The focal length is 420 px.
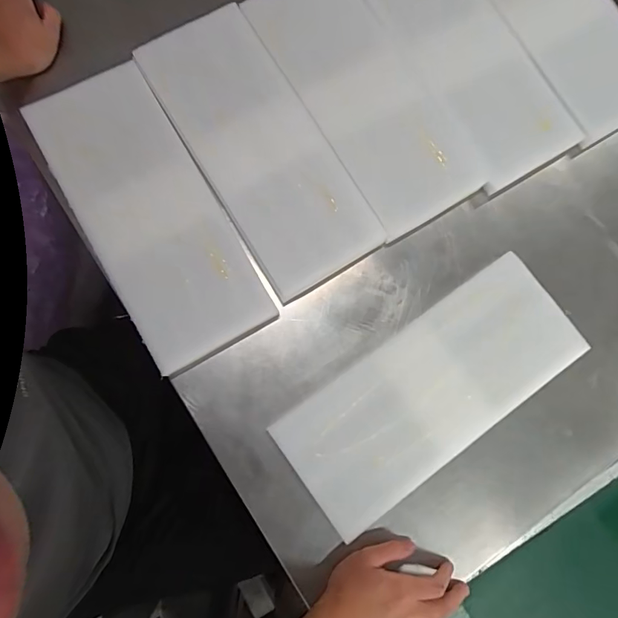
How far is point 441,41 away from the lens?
0.587 m

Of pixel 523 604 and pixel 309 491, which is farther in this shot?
pixel 523 604

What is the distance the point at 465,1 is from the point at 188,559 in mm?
839

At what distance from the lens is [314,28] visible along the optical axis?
597 millimetres

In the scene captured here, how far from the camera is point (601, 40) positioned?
1.927 feet

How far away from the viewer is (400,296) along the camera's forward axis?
56.1cm

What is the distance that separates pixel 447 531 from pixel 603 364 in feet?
1.000

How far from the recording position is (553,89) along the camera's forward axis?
59.4 cm

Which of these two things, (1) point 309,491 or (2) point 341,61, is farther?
(2) point 341,61

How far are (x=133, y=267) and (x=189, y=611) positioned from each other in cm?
55.5

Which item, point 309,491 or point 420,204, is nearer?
point 309,491

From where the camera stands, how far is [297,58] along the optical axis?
23.38 inches

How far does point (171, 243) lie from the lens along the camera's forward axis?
54.4 cm

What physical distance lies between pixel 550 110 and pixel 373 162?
259 mm

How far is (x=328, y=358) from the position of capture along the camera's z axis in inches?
21.17

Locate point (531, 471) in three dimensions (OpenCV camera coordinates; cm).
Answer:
(28.1, 20.5, 53.7)

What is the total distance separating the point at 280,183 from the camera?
56.9cm

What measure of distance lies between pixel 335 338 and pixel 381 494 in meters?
0.191

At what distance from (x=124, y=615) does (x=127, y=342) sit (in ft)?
1.458

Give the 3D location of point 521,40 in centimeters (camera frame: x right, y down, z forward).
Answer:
(29.7, -37.5, 59.3)

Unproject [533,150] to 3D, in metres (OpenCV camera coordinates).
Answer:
(0.308, -0.218, 0.584)
